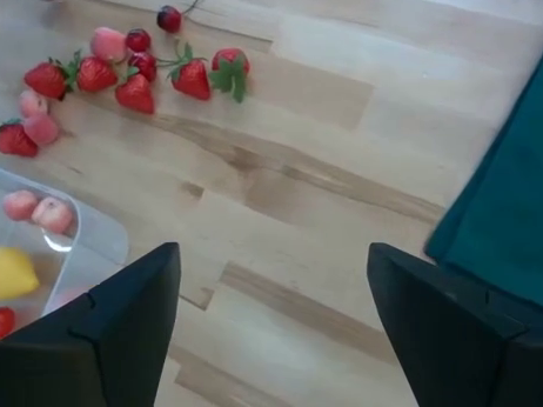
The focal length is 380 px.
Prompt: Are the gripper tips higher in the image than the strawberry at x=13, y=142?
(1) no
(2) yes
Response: (1) no

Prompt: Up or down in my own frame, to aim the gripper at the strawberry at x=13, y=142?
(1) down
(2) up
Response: (1) down

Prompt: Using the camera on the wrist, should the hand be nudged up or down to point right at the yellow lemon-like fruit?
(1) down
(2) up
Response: (1) down

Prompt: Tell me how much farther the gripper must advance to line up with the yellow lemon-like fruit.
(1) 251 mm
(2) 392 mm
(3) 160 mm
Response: (3) 160 mm

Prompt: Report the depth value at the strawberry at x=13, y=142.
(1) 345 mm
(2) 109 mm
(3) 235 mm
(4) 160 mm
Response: (1) 345 mm

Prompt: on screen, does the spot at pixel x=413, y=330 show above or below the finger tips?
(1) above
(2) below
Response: (2) below

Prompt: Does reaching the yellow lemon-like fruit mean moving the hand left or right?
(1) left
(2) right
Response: (1) left

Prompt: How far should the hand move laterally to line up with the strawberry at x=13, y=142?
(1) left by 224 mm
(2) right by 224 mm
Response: (1) left by 224 mm

